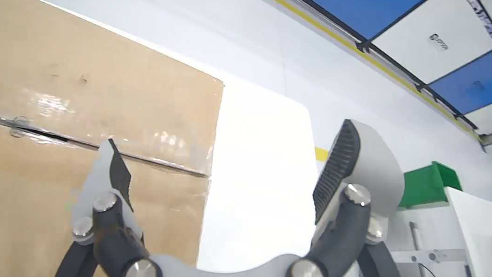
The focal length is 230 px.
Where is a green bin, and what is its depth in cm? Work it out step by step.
Position in the image: (426, 183)
Edges: (425, 167), (431, 203)
Apparent size = sqrt((431 - 425)^2 + (203 - 167)^2) = 36 px
Physical size: about 21.3 cm
Depth = focal length * physical size / apparent size = 230 * 21.3 / 36 = 136.1 cm
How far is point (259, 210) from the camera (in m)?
0.411
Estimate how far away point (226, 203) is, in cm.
38.7
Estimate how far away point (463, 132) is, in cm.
356.6
